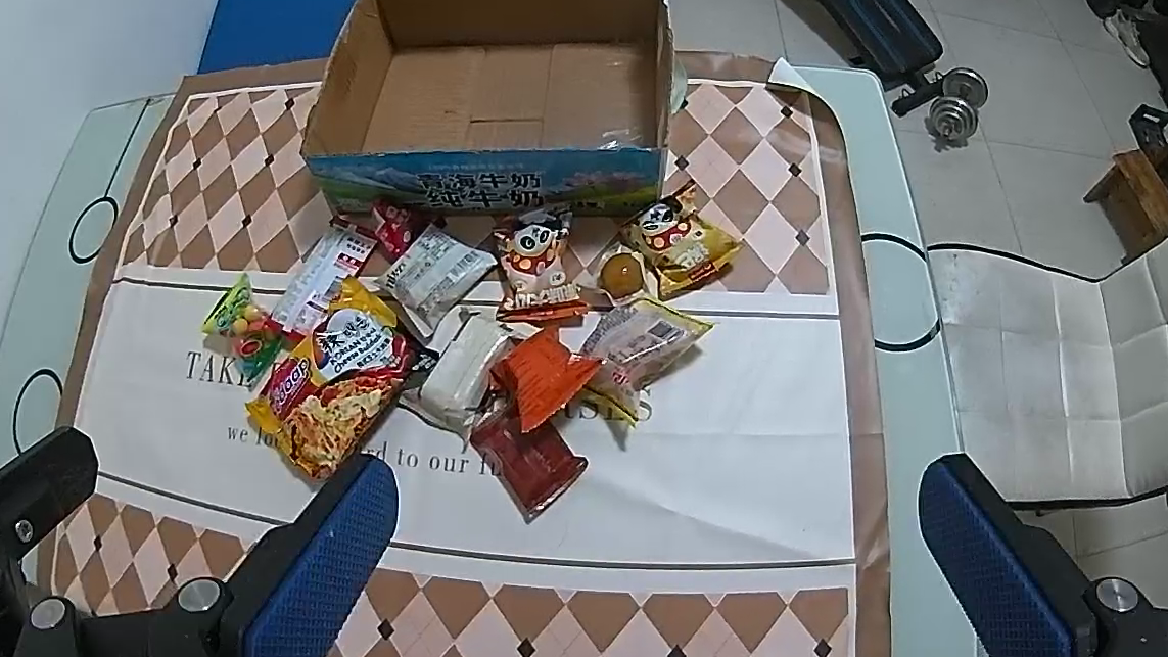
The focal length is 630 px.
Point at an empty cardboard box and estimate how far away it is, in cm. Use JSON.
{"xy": [336, 76], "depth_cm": 59.6}
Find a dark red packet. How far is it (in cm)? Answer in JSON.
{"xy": [535, 464], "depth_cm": 51.9}
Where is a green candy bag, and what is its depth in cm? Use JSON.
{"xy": [239, 331], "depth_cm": 53.0}
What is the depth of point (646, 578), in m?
0.49
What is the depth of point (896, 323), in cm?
62.2
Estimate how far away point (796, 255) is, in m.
0.65
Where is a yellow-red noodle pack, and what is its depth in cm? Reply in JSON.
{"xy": [336, 403], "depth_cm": 50.3}
